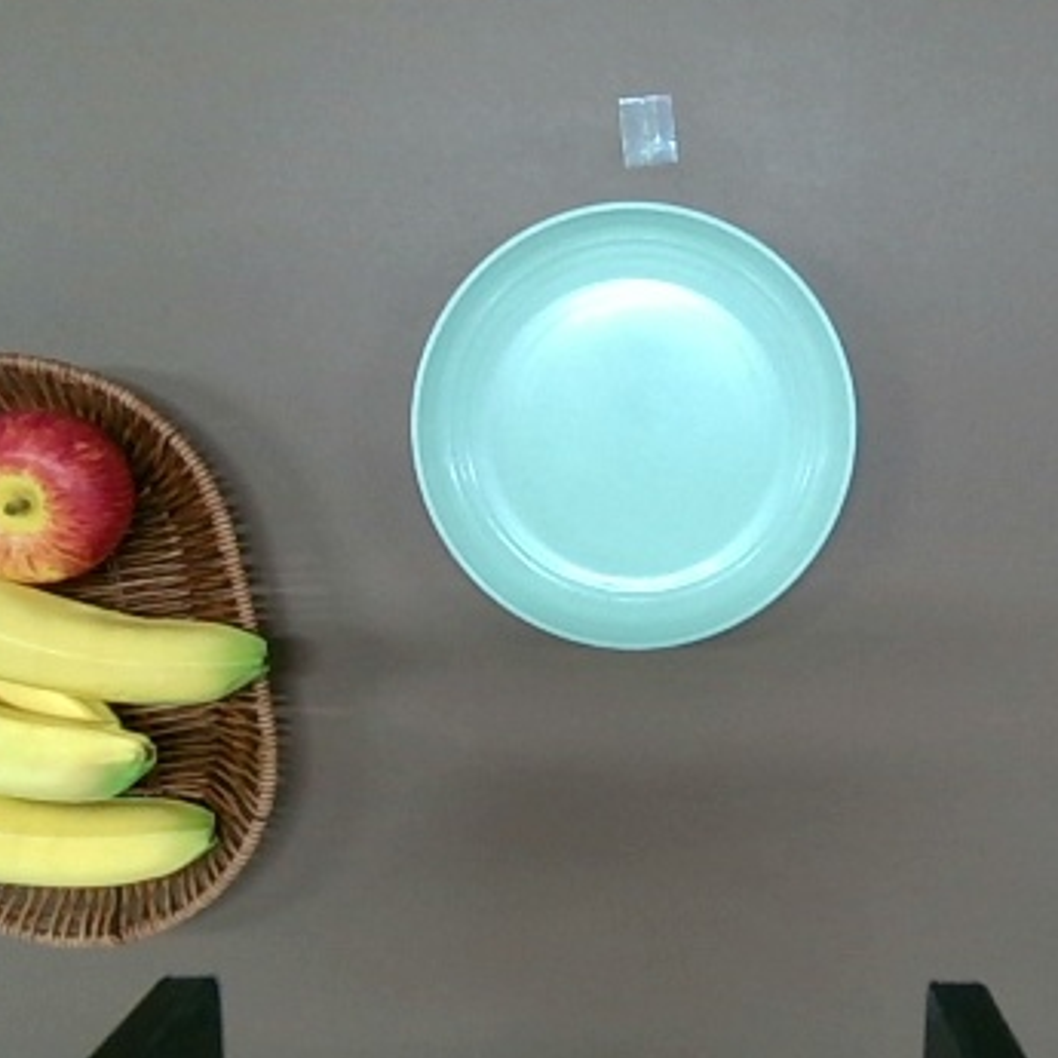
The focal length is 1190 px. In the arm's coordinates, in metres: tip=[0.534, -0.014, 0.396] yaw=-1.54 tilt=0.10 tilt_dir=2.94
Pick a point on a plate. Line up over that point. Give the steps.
Plate: at (633, 397)
Where the gripper would land: (652, 529)
Gap right in the image: about -0.007 m
Gap up in the image: about 0.060 m
Image right, in the arm's axes = (cos(yaw), sin(yaw)) = (cos(-1.54), sin(-1.54)) = (0.031, -1.000)
Image up, in the arm's axes = (-sin(yaw), cos(yaw)) = (1.000, 0.031)
Move = gap right * image right + gap up * image up = -0.007 * (0.031, -1.000) + 0.060 * (1.000, 0.031) = (0.060, 0.009) m
New position = tip + move = (0.534, -0.014) + (0.060, 0.009) = (0.594, -0.005) m
Distance to move = sqrt(0.060^2 + 0.009^2) = 0.061 m
Already lined up (within 0.02 m)? 0.061 >= 0.02, so no
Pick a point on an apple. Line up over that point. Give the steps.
Apple: at (35, 483)
Where the gripper would land: (652, 529)
Gap right in the image: about -0.257 m
Gap up in the image: about 0.034 m
Image right, in the arm's axes = (cos(yaw), sin(yaw)) = (cos(-1.54), sin(-1.54)) = (0.031, -1.000)
Image up, in the arm's axes = (-sin(yaw), cos(yaw)) = (1.000, 0.031)
Move = gap right * image right + gap up * image up = -0.257 * (0.031, -1.000) + 0.034 * (1.000, 0.031) = (0.026, 0.258) m
New position = tip + move = (0.534, -0.014) + (0.026, 0.258) = (0.560, 0.244) m
Distance to move = sqrt(0.026^2 + 0.258^2) = 0.259 m
Already lined up (within 0.02 m)? 0.259 >= 0.02, so no
